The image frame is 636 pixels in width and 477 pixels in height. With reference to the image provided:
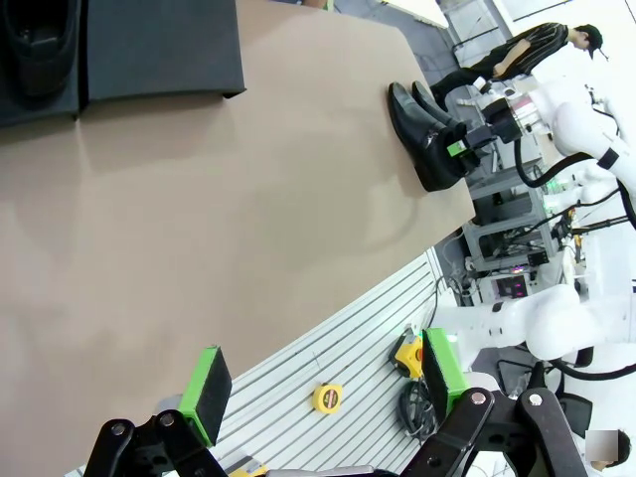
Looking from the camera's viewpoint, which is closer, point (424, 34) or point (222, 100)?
point (222, 100)

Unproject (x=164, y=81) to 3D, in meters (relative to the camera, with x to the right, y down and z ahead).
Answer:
(-0.184, -0.192, 0.370)

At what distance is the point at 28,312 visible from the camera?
289 mm

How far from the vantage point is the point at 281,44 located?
1.966ft

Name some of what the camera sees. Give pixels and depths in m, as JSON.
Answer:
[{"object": "slatted panel", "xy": [349, 337], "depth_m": 0.765}, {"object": "yellow tape measure", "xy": [327, 397], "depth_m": 0.679}]

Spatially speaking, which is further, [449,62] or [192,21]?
[449,62]

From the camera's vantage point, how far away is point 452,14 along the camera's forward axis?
3609mm

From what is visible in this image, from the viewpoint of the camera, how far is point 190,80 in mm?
394

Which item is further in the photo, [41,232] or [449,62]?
[449,62]

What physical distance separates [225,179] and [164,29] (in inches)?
8.70

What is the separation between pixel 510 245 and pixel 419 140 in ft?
8.287

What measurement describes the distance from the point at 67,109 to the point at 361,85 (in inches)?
23.53

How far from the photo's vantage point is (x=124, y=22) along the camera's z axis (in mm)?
322

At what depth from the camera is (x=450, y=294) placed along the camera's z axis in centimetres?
105.0

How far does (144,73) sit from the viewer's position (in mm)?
352

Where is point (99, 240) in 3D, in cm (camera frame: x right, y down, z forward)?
(-25.0, -0.4, 35.9)

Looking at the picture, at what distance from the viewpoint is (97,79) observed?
1.031 feet

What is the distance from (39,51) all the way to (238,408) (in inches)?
23.07
